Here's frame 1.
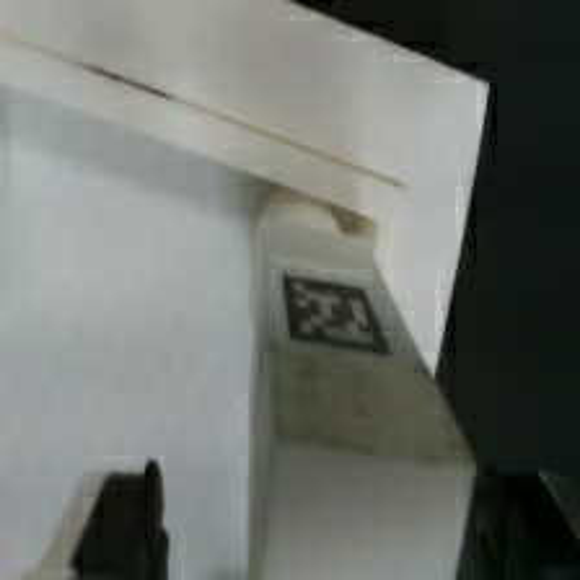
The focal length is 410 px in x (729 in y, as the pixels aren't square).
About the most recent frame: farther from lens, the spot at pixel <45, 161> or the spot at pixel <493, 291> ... the spot at pixel <493, 291>
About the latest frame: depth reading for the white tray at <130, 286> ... 145 mm
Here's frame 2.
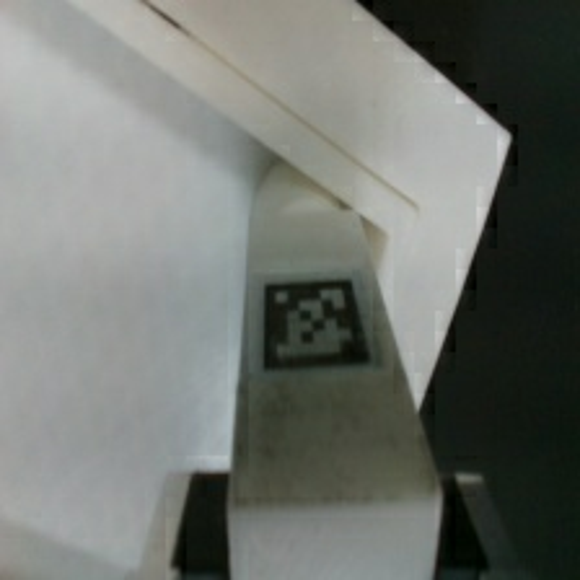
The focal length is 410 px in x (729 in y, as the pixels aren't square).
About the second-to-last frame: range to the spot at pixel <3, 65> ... 105 mm
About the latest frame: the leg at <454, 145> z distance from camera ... 112 mm
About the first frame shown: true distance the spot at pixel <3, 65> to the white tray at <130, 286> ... 54 mm
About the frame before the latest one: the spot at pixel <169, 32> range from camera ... 106 mm
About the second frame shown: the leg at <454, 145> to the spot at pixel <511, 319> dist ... 71 mm
